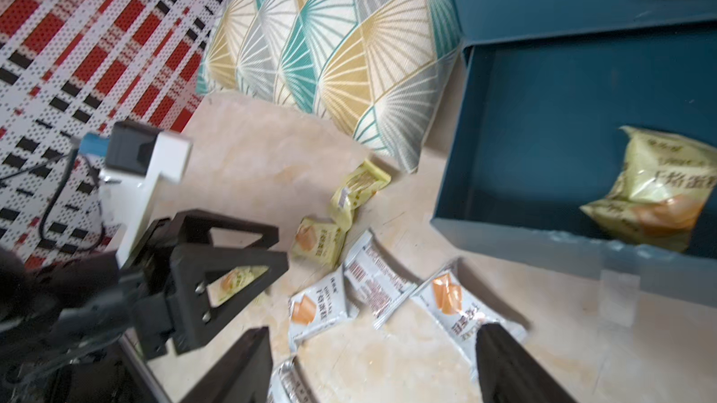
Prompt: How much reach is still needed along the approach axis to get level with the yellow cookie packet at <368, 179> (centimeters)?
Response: Looks like 25.2cm.

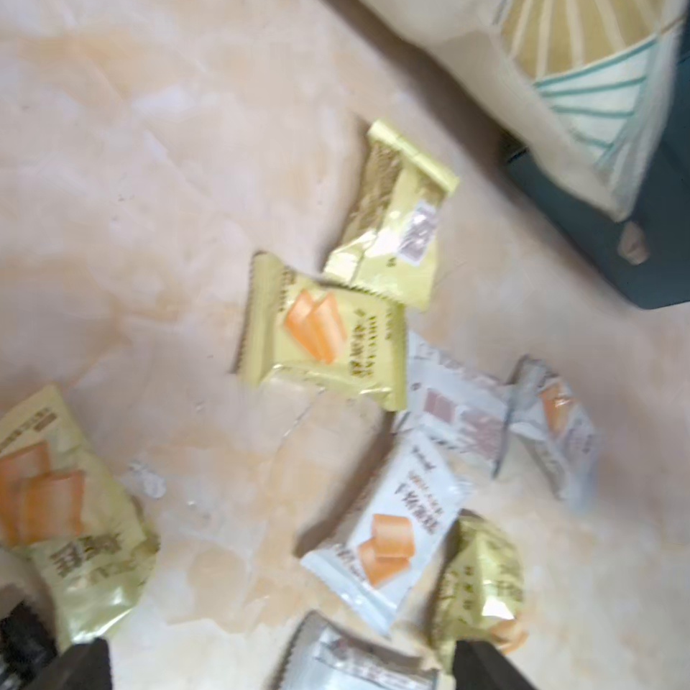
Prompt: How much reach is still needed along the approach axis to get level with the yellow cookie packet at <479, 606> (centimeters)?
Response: Looks like 10.1cm.

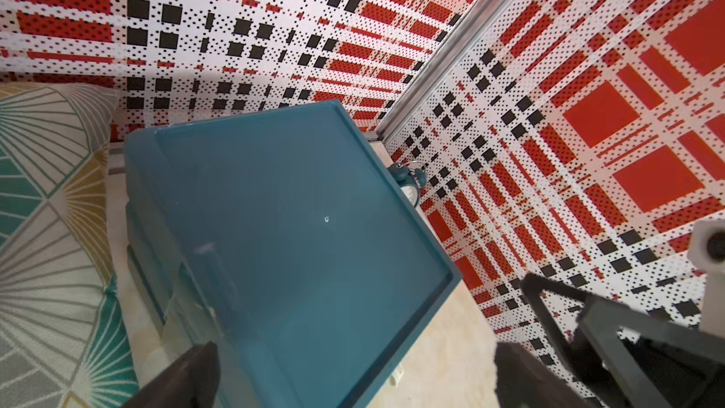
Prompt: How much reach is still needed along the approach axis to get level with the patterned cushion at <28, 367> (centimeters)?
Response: Looks like 4.8cm.

